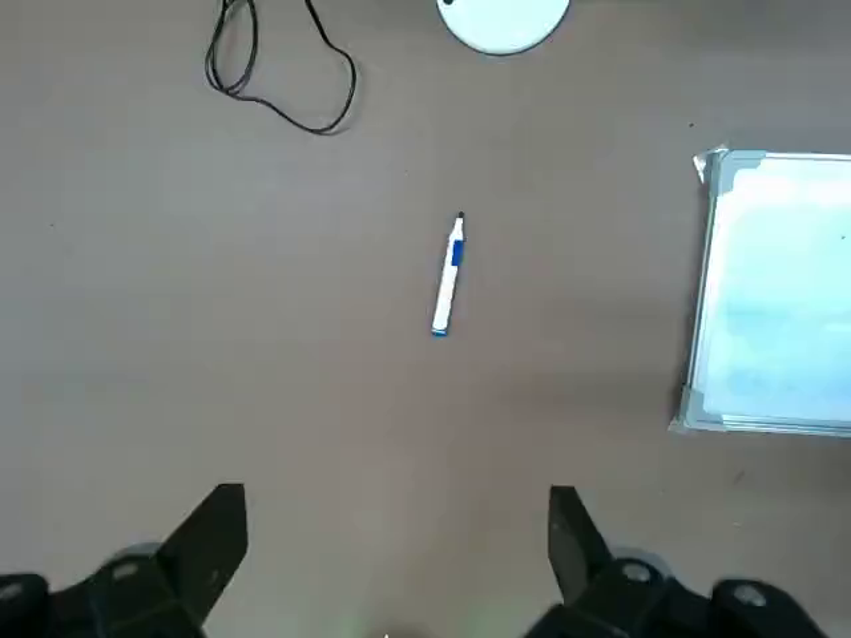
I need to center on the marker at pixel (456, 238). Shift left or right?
right
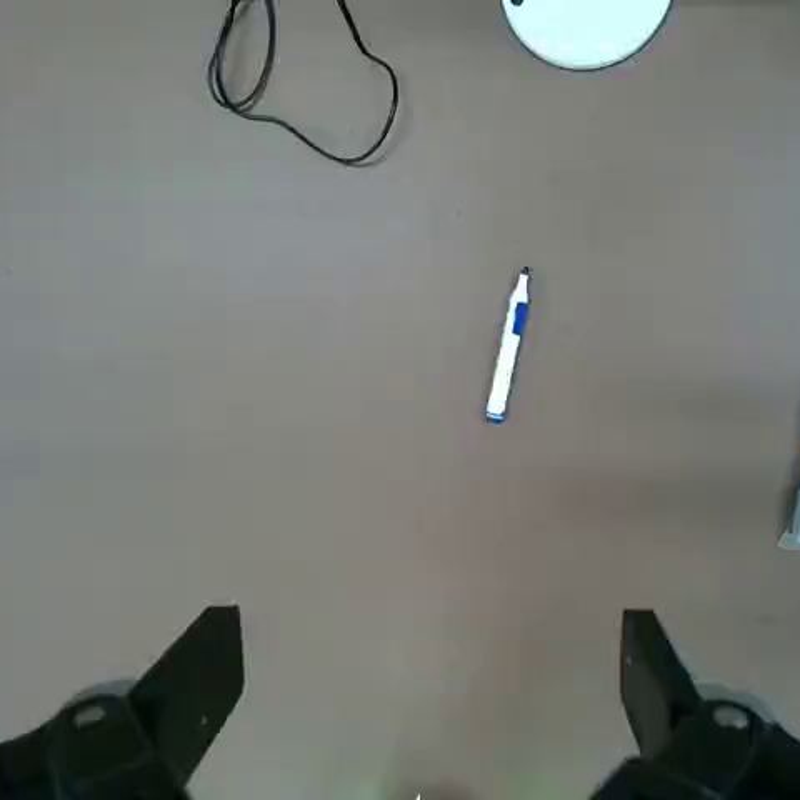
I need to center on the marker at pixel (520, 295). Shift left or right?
right
